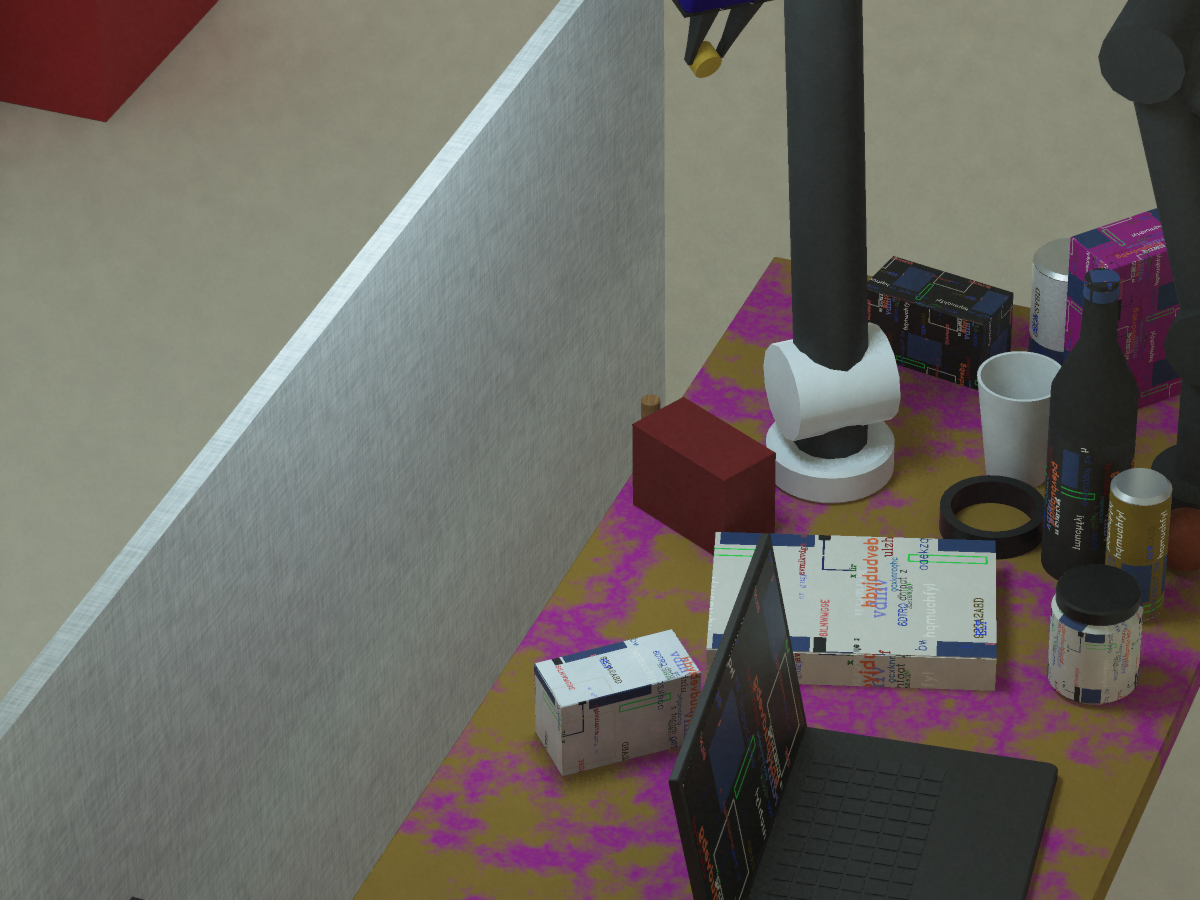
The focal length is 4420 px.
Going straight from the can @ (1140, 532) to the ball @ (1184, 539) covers 0.10 meters.
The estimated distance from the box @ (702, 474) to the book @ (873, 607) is 0.20 meters.
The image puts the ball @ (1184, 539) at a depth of 3.88 meters.
